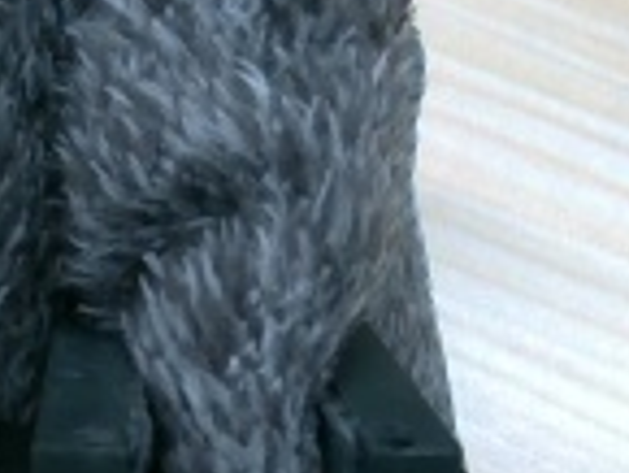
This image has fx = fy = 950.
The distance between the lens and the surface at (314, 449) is 3.1 in.
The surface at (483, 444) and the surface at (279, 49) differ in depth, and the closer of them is the surface at (279, 49).
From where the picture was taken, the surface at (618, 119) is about 10.1 in away.
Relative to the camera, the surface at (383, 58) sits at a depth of 3.6 in.
